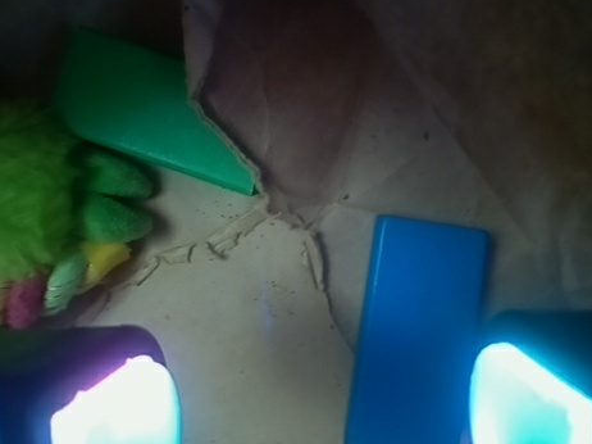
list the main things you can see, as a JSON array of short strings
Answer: ["green block", "blue block", "fuzzy green toy", "torn paper", "gripper fingers"]
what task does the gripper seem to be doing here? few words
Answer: Possibly picking up blocks or toys
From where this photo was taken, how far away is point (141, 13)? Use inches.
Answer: 5.0
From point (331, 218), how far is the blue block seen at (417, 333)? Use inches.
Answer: 1.6
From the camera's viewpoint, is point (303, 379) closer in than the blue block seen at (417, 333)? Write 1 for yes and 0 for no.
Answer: 0
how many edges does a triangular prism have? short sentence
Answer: A triangular prism has nine edges.
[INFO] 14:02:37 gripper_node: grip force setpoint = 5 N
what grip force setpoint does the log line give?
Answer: The grip force setpoint is 5 N.
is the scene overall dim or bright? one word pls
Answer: Dim
